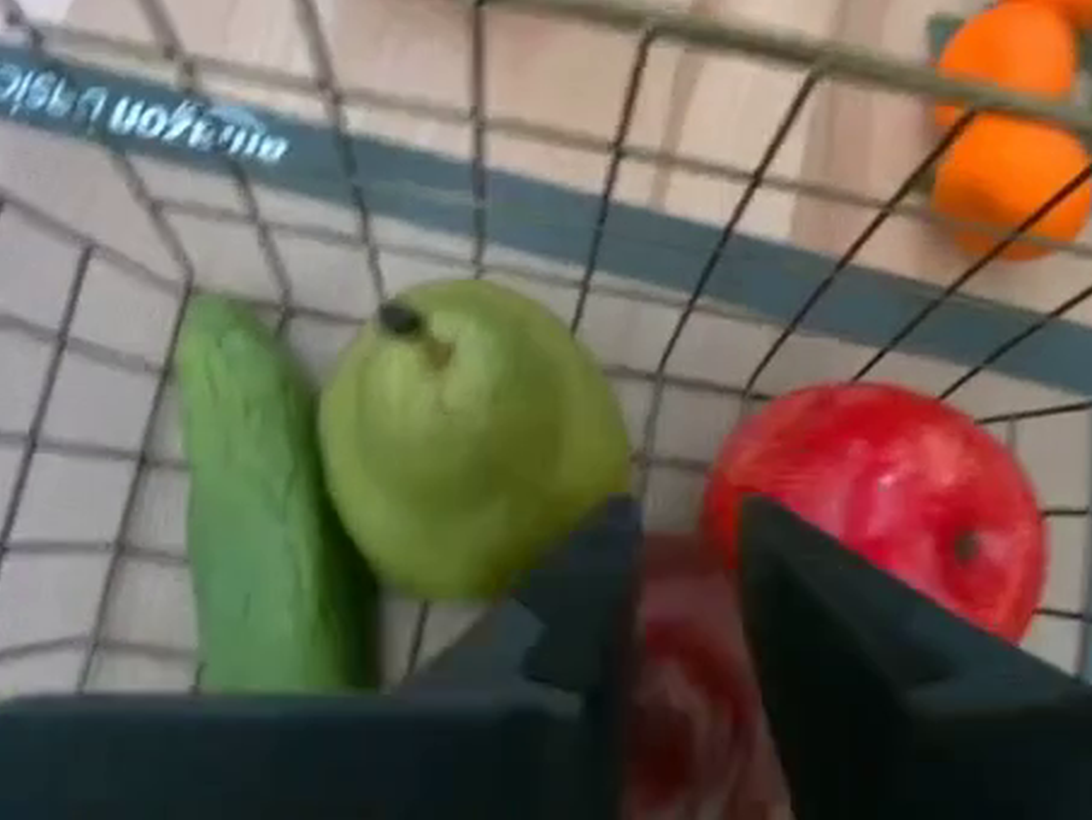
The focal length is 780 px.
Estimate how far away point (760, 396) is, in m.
0.24
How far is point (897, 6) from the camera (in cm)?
27.3
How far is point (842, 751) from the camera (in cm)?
6.8
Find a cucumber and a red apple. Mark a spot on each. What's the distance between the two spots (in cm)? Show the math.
Cucumber: pixel (283, 580), depth: about 18.2 cm
Red apple: pixel (878, 461), depth: about 16.6 cm
Offset across the image: about 13.7 cm
Depth offset = 18.2 - 16.6 = 1.6 cm
Distance = sqrt(offset across the image^2 + depth offset^2) = sqrt(13.7^2 + 1.6^2) = 13.8 cm
